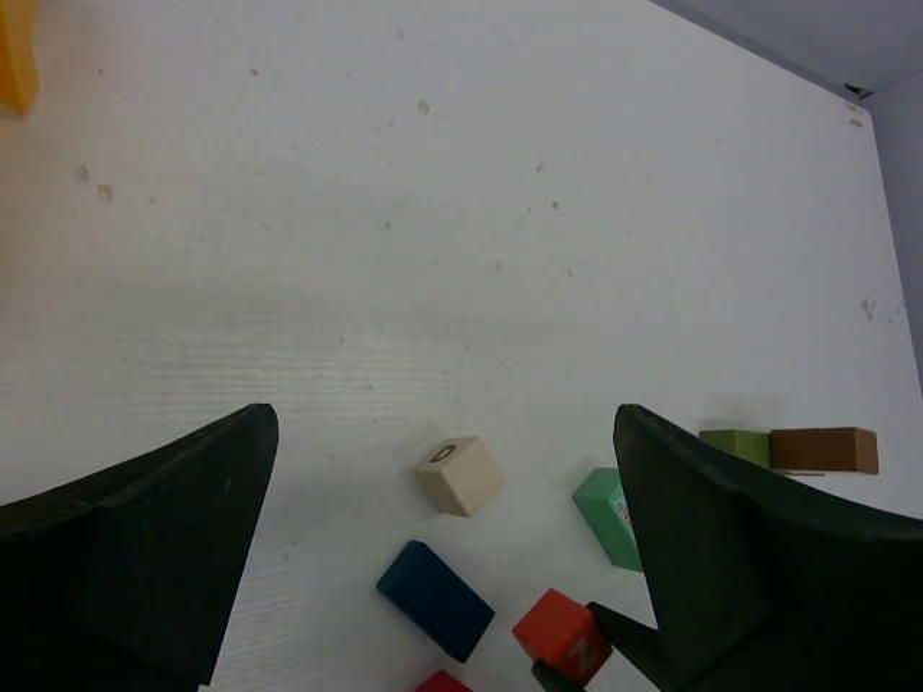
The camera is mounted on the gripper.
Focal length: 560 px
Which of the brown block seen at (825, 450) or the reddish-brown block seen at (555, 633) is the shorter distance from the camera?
Should be the reddish-brown block.
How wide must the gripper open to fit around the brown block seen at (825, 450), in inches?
Around 1.2 in, I'd say.
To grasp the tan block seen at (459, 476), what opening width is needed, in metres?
It's about 0.038 m across.
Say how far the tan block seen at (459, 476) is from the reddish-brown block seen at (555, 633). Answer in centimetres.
It's about 8.8 cm.
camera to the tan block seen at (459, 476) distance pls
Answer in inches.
Its depth is about 11.1 in.
